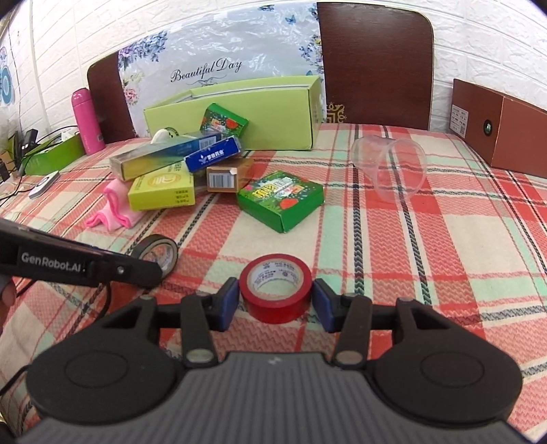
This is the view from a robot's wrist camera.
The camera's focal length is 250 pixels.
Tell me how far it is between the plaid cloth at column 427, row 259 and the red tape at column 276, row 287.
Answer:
12.4 cm or so.
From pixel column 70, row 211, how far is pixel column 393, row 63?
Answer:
Roughly 59.4 cm.
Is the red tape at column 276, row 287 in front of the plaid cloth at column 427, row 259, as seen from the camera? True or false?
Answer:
True
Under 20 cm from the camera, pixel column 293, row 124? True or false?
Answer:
False
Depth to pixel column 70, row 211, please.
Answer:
Approximately 30.1 cm.
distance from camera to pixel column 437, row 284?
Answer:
15.5 cm, roughly.
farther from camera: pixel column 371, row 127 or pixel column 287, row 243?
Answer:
The farther one is pixel column 371, row 127.
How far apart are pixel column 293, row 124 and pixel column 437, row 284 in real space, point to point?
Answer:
They're about 26.0 cm apart.
